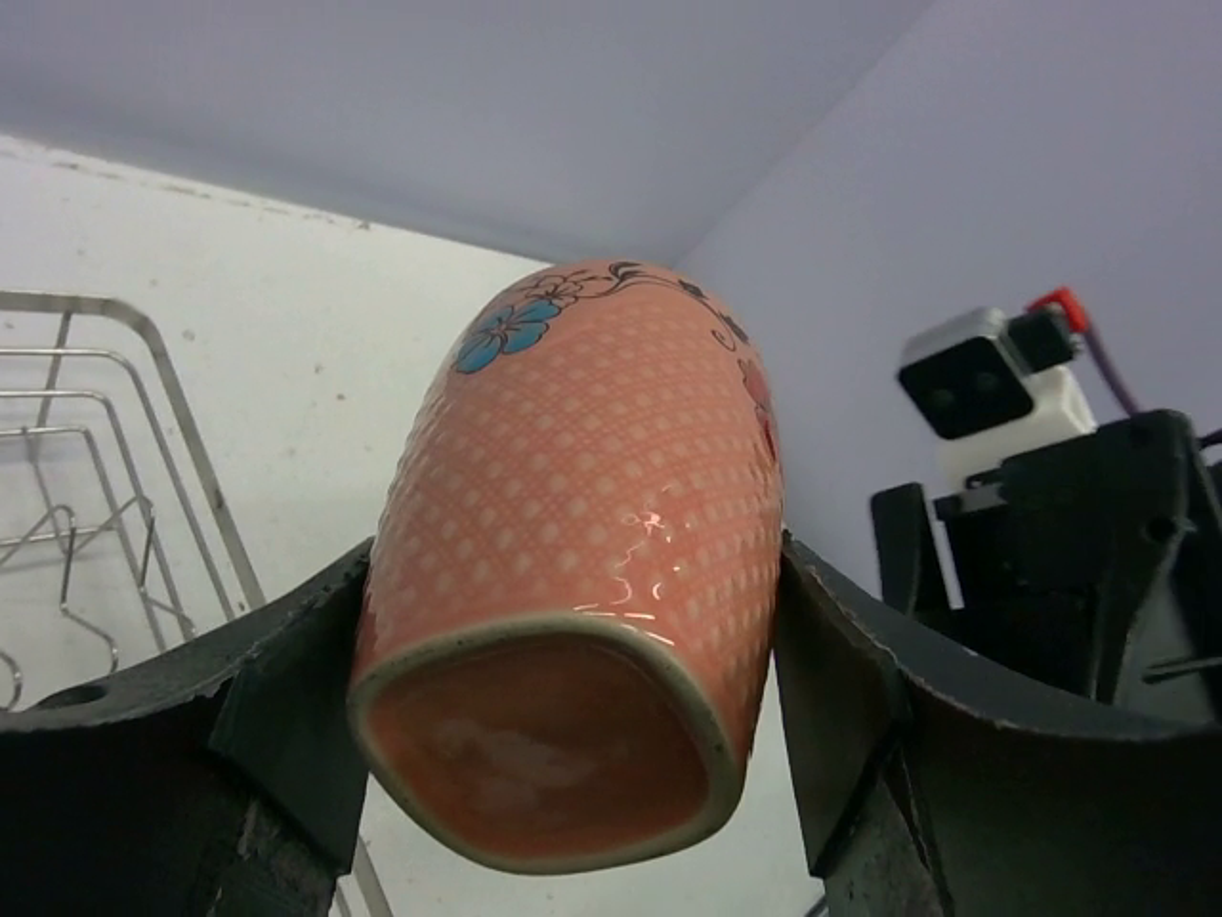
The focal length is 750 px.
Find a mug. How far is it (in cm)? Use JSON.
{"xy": [566, 639], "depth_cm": 9.1}
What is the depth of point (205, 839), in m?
0.076
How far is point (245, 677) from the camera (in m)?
0.081
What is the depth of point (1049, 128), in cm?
77.6
